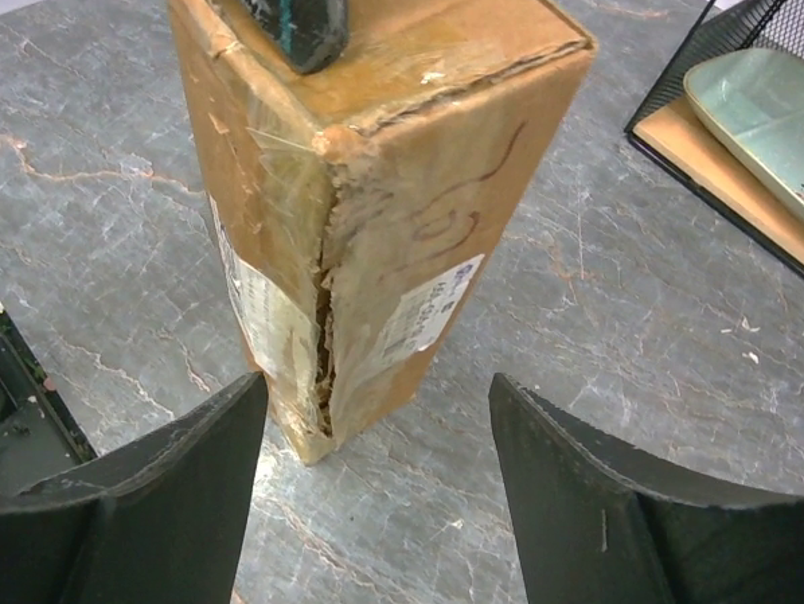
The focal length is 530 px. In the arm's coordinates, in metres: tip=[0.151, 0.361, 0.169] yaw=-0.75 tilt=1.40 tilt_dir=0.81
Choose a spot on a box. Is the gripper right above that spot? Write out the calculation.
Box: pixel (367, 179)
Spot straight below the gripper: (356, 498)
Offset right in the picture ≈ -0.007 m (as if seen from straight overhead; perspective puts the point's pixel right of the landing spot)
Offset up in the picture ≈ 0.014 m
Picture right, in the arm's axes = (cos(yaw), sin(yaw)) = (cos(-0.75), sin(-0.75)) = (0.732, -0.682)
Picture up, in the arm's axes = (-sin(yaw), cos(yaw)) = (0.682, 0.732)
Move = offset right × picture right + offset up × picture up = -0.007 × (0.732, -0.682) + 0.014 × (0.682, 0.732) = (0.004, 0.015) m
New position = tip + move = (0.151, 0.361) + (0.004, 0.015) = (0.155, 0.376) m
Length of the move = √(0.004² + 0.015²) = 0.016 m
Lined up (within 0.02 m)? 0.016 < 0.02, so yes
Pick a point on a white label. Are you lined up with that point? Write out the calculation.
White label: pixel (424, 311)
Spot straight below the gripper: (356, 498)
Offset right in the picture ≈ 0.018 m
Offset up in the picture ≈ 0.038 m
Picture right, in the arm's axes = (cos(yaw), sin(yaw)) = (cos(-0.75), sin(-0.75)) = (0.732, -0.682)
Picture up, in the arm's axes = (-sin(yaw), cos(yaw)) = (0.682, 0.732)
Move = offset right × picture right + offset up × picture up = 0.018 × (0.732, -0.682) + 0.038 × (0.682, 0.732) = (0.039, 0.016) m
New position = tip + move = (0.151, 0.361) + (0.039, 0.016) = (0.190, 0.377) m
Length of the move = √(0.039² + 0.016²) = 0.042 m
Lined up (within 0.02 m)? 0.042 ≥ 0.02, so no
